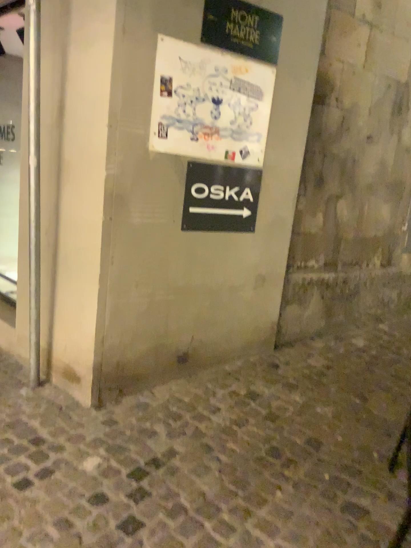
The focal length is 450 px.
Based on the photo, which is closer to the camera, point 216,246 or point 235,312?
point 216,246

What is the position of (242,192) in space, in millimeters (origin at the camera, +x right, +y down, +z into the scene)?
(231, -469, 2816)

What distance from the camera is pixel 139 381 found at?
8.96ft

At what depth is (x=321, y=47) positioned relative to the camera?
9.82ft

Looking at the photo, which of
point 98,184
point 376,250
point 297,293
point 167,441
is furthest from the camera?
point 376,250

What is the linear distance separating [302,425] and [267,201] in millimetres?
1383

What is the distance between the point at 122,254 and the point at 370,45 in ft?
7.87

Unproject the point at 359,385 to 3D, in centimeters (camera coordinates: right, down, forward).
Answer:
(99, 75, 288)

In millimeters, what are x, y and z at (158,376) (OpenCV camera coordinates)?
(-286, 673, 2799)

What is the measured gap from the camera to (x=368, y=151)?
3527 millimetres

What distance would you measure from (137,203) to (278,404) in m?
1.39

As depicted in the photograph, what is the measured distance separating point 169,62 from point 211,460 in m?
1.99

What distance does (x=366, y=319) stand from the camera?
389 centimetres

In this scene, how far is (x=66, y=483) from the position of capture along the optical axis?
1882 millimetres

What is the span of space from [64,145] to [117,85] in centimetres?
57

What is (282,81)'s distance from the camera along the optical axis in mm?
2805

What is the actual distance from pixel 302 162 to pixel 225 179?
28.9 inches

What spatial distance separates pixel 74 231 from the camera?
8.32ft

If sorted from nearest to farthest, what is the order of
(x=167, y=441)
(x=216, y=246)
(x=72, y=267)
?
1. (x=167, y=441)
2. (x=72, y=267)
3. (x=216, y=246)

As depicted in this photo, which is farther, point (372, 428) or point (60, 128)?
point (60, 128)

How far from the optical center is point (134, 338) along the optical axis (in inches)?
104

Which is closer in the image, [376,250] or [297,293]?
[297,293]

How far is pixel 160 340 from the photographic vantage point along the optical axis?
2742mm
